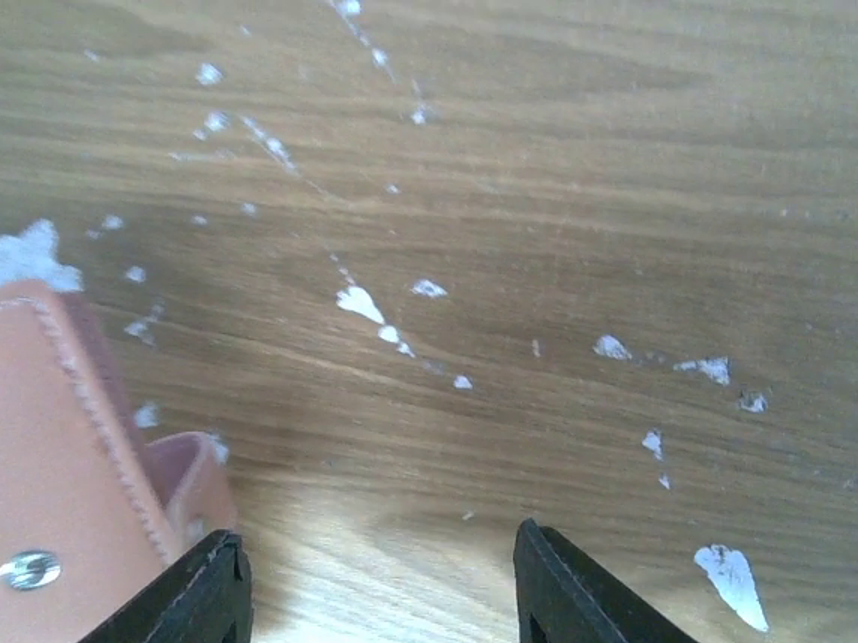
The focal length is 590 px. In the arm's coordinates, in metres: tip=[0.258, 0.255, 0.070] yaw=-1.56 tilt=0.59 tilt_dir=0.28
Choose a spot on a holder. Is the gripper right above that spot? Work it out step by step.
Holder: at (3, 495)
Going straight down, the gripper lands at: (422, 510)
Gap right in the image ≈ -0.072 m
Gap up in the image ≈ 0.010 m
Image right, in the arm's axes = (cos(yaw), sin(yaw)) = (cos(-1.56), sin(-1.56)) = (0.011, -1.000)
Image up, in the arm's axes = (-sin(yaw), cos(yaw)) = (1.000, 0.011)
Move = gap right · image right + gap up · image up = -0.072 · (0.011, -1.000) + 0.010 · (1.000, 0.011) = (0.009, 0.072) m
Goal = tip + move = (0.258, 0.255) + (0.009, 0.072) = (0.267, 0.327) m
Length of the move = √(0.009² + 0.072²) = 0.073 m
Lined up (within 0.02 m)? 0.073 ≥ 0.02, so no
